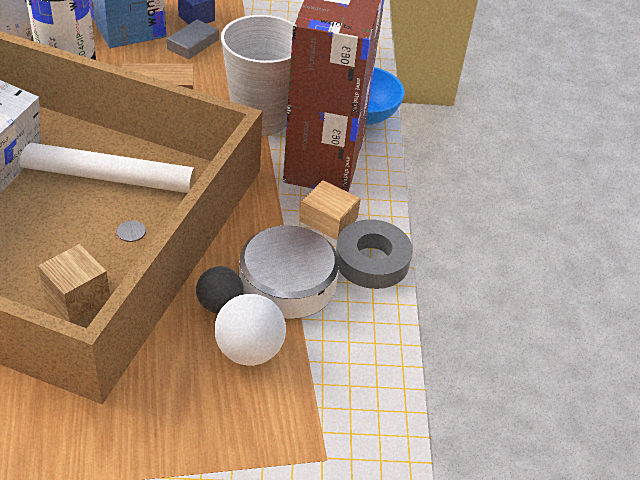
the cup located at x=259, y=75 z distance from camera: 85.1 cm
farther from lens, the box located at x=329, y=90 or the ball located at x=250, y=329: the box
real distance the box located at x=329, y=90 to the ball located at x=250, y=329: 23.5 cm
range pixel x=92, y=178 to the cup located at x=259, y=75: 18.9 cm
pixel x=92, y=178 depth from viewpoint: 84.9 cm
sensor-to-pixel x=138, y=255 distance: 78.4 cm
